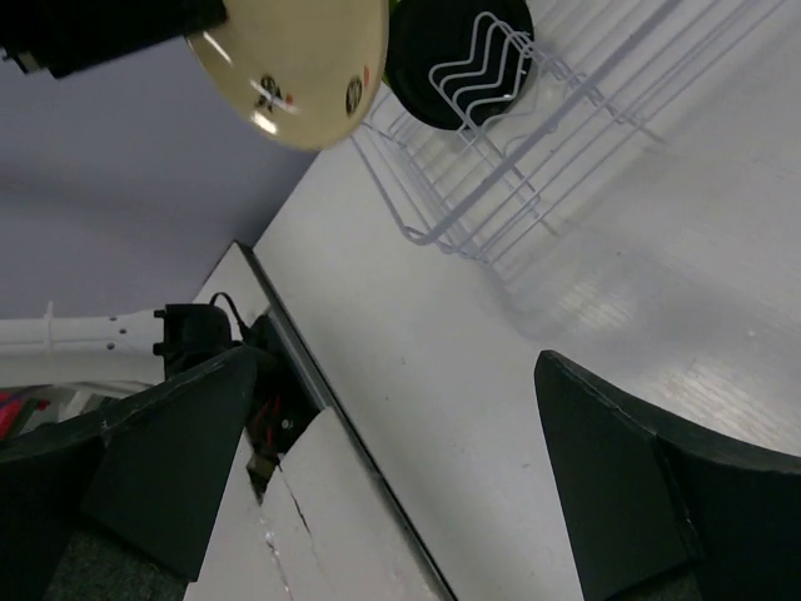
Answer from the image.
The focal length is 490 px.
Starting from the middle of the photo, should the arm slide left or right to avoid the rack seen at x=580, y=125?
a. right
b. left
b.
Which half of the frame is the better place to drop a tool that must not touch the part of the rack seen at x=580, y=125, right or left?
a. left
b. right
a.
